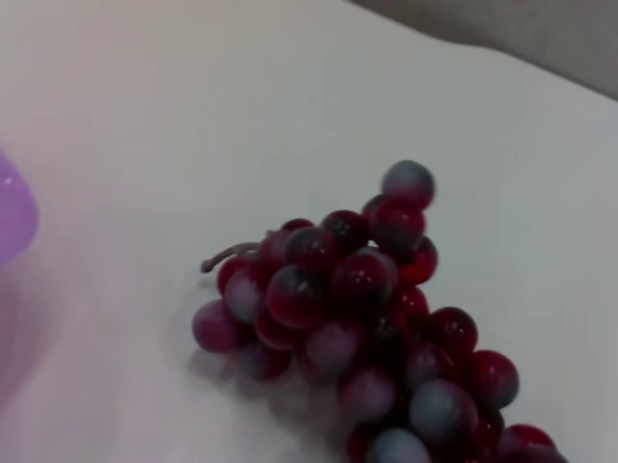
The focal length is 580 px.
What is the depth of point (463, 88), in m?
0.416
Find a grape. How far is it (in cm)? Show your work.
Position in the image: (442, 410)
Opposite edges: (420, 436), (465, 391)
Size in pixels = sqrt((465 - 420)^2 + (436 - 391)^2) = 64 px
Actual size: about 1.8 cm
Distance = focal length * actual size / size in pixels = 580 * 1.8 / 64 = 16.3 cm
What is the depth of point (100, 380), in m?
0.208
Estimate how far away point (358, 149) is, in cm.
33.8
